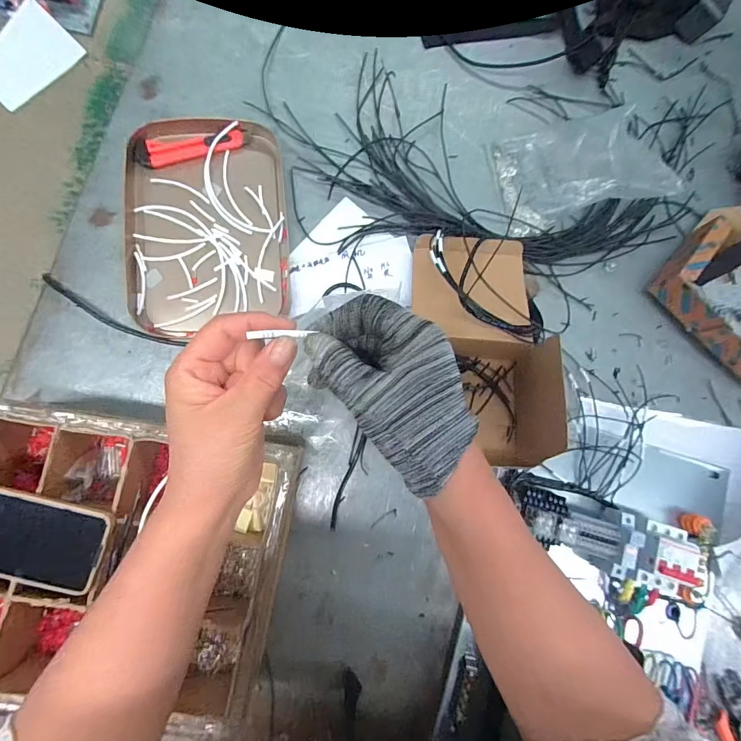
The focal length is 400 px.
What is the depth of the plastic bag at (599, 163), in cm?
57.7
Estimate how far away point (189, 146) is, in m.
0.56
